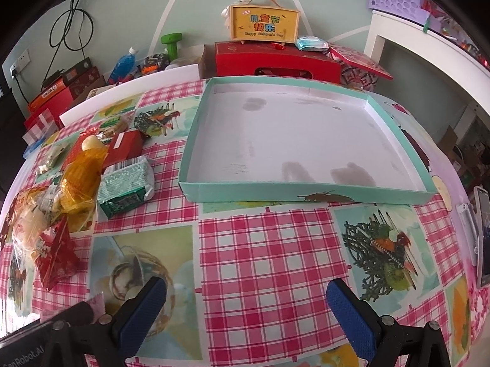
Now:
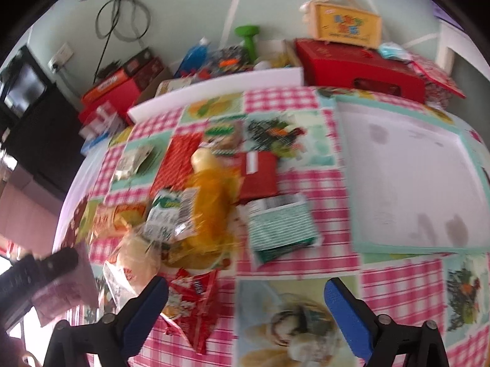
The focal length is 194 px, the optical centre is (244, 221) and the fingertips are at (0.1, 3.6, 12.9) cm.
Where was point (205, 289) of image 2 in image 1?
[57, 234]
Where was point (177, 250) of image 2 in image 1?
[55, 213]
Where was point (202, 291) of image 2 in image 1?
[57, 237]
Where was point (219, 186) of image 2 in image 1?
[90, 160]
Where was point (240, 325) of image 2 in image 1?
[91, 279]
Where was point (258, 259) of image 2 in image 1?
[104, 213]
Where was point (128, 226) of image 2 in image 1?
[34, 203]
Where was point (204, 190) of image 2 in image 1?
[76, 163]
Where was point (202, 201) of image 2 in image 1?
[70, 171]
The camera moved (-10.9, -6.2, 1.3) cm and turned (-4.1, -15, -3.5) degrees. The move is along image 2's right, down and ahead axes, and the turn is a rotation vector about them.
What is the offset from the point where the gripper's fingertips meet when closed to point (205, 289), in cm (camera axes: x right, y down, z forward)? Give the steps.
Same point in image 1: (57, 234)
Lens distortion: noticeable, but triangulation still works here
Corrected for the turn = (57, 234) rotated by (4.1, 15, 3.5) degrees = (137, 211)
Shift in y = 211 - 289 = -78 px
Pixels from centre = 211 - 221 = -10 px
Depth = (focal length × move down - pixels from centre × move ahead) / shift = (194 × (-6.2) - (-10) × 1.3) / (-78) = (-1202.8 - (-13)) / (-78) = -1189.8 / (-78) = 15.3 cm
Right of the camera ≈ -3.3 cm
Down from the camera ≈ 5.7 cm
From the fingertips = (right, down, depth) - fingertips = (-3.3, 5.7, 15.3) - (0.1, 3.6, 12.9) = (-3.4, 2.1, 2.4) cm
Between the fingers? no
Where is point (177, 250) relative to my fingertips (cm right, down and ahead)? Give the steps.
Same point in image 1: (55, 213)
Lens distortion: too large to triangulate
Depth by eye ≈ 18.1 cm
Right of the camera ≈ -6.6 cm
Down from the camera ≈ 2.8 cm
From the fingertips = (right, down, depth) - fingertips = (-6.6, 2.8, 18.1) - (0.1, 3.6, 12.9) = (-6.7, -0.8, 5.2) cm
Between the fingers? no
